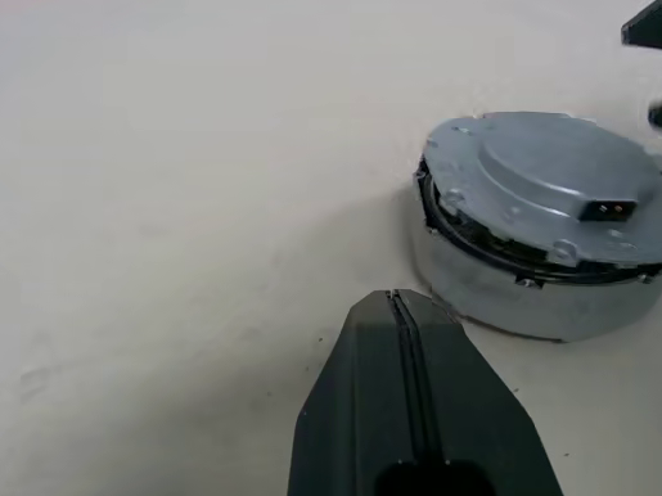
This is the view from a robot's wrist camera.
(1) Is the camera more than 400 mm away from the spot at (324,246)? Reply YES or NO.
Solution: NO
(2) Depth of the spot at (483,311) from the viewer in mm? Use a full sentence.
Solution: The distance between the lens and the spot at (483,311) is 164 mm.
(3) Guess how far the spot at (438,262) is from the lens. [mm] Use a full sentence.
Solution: In camera coordinates, the spot at (438,262) has a depth of 170 mm.
